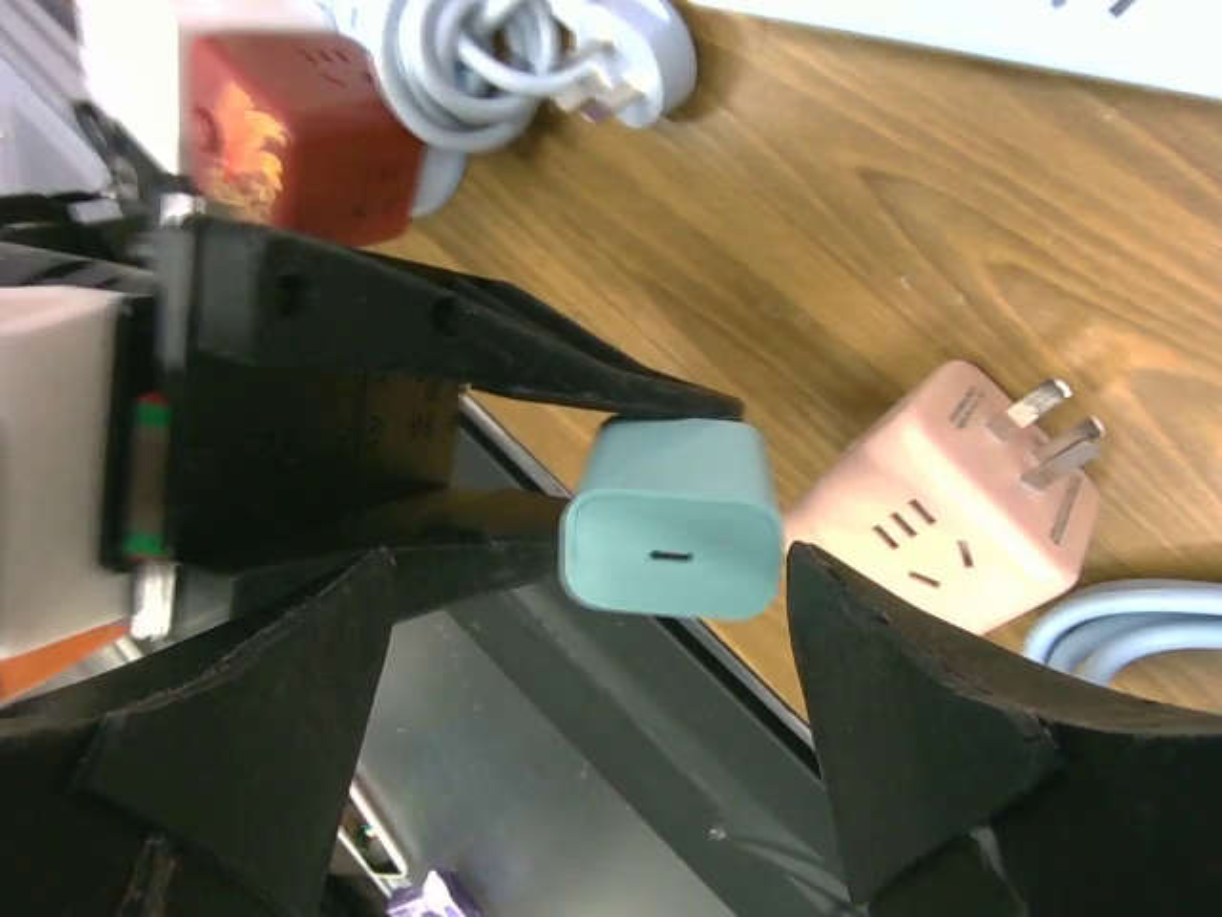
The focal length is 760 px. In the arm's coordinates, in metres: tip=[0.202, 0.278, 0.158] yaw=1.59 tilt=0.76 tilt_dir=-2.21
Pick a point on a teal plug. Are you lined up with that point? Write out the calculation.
Teal plug: at (673, 530)
Going straight down, the gripper lands at: (592, 558)
Error right in the image ≈ 0.014 m
Error up in the image ≈ 0.007 m
Image right, in the arm's axes = (cos(yaw), sin(yaw)) = (cos(1.59), sin(1.59)) = (-0.019, 1.000)
Image up, in the arm's axes = (-sin(yaw), cos(yaw)) = (-1.000, -0.019)
Move = error right × image right + error up × image up = 0.014 × (-0.019, 1.000) + 0.007 × (-1.000, -0.019) = (-0.007, 0.014) m
Target = tip + move = (0.202, 0.278) + (-0.007, 0.014) = (0.195, 0.292) m
Length of the move = √((-0.007)² + 0.014²) = 0.016 m
Lined up (within 0.02 m)? 0.016 < 0.02, so yes
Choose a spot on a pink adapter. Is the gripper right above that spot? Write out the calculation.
Pink adapter: at (965, 511)
Going straight down, the gripper lands at: (592, 558)
Error right in the image ≈ 0.053 m
Error up in the image ≈ -0.007 m (measured parallel to the ground, though from here the point appears above the landing spot)
Image right, in the arm's axes = (cos(yaw), sin(yaw)) = (cos(1.59), sin(1.59)) = (-0.019, 1.000)
Image up, in the arm's axes = (-sin(yaw), cos(yaw)) = (-1.000, -0.019)
Move = error right × image right + error up × image up = 0.053 × (-0.019, 1.000) + (-0.007) × (-1.000, -0.019) = (0.006, 0.053) m
Target = tip + move = (0.202, 0.278) + (0.006, 0.053) = (0.208, 0.331) m
Length of the move = √(0.006² + 0.053²) = 0.053 m
Lined up (within 0.02 m)? 0.053 ≥ 0.02, so no
